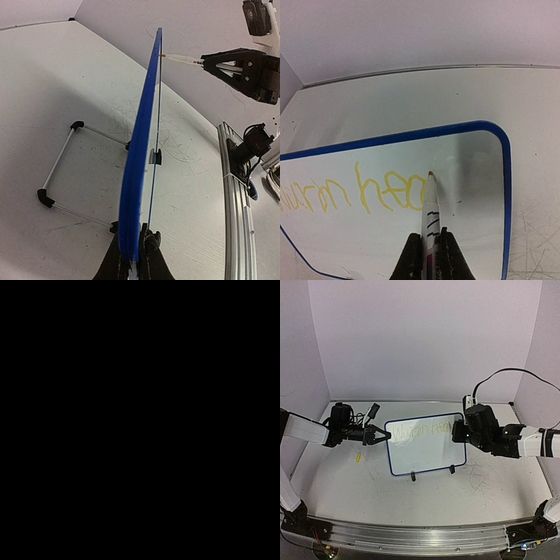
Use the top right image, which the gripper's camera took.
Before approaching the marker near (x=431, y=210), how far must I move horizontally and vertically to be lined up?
left 0.2cm / up 0.6cm
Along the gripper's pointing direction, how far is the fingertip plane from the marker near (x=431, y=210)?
1.7cm
